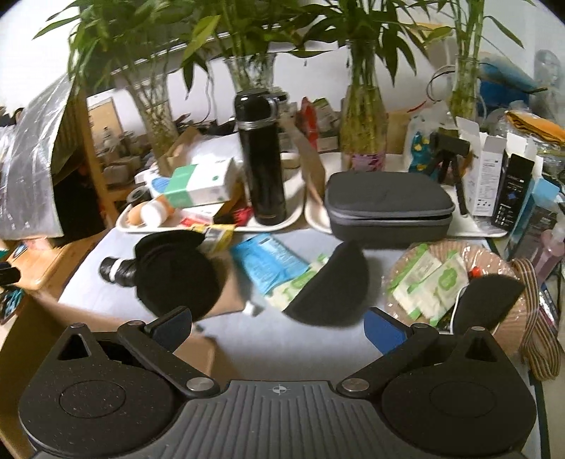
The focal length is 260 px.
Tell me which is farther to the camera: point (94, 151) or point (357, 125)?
point (94, 151)

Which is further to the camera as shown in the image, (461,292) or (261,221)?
(261,221)

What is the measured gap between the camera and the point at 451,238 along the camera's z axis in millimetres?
396

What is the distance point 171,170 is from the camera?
55.2cm

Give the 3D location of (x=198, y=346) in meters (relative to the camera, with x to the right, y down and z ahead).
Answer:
(-0.054, 0.068, 0.163)

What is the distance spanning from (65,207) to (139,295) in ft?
1.705

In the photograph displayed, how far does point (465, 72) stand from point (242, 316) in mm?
640

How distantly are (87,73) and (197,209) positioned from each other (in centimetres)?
40.2

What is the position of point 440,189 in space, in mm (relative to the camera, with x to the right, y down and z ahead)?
(261, -90, 366)

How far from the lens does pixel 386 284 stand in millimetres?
349

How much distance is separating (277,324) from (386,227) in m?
0.204

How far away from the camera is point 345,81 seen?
84.1 cm

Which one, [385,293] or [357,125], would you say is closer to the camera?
[385,293]

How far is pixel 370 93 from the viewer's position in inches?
17.40

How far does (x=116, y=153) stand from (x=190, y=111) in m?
0.402

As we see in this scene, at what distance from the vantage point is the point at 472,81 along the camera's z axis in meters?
0.367

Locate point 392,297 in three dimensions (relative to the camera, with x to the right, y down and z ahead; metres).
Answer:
(0.152, 0.070, 0.330)

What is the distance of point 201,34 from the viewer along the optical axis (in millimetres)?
297

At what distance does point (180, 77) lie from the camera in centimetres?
92.0

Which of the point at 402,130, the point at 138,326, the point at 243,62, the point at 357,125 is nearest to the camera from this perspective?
the point at 138,326

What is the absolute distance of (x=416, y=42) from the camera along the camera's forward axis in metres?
0.365

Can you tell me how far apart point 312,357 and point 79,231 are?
72.4 centimetres

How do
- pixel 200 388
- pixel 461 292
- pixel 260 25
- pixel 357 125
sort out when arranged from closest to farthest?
1. pixel 200 388
2. pixel 461 292
3. pixel 260 25
4. pixel 357 125
